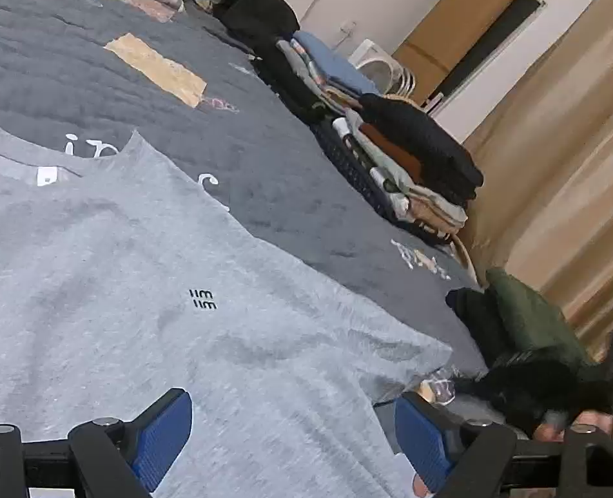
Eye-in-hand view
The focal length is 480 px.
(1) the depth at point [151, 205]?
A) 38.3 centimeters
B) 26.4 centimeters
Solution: A) 38.3 centimeters
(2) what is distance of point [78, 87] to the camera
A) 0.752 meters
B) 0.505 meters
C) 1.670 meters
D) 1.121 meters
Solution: B) 0.505 meters
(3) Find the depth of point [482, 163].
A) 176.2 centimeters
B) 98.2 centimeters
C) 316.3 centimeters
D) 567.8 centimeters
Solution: A) 176.2 centimeters
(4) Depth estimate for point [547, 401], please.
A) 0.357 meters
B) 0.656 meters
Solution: A) 0.357 meters
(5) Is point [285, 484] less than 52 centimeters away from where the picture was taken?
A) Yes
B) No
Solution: A) Yes
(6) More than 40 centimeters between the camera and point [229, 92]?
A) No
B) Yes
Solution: B) Yes
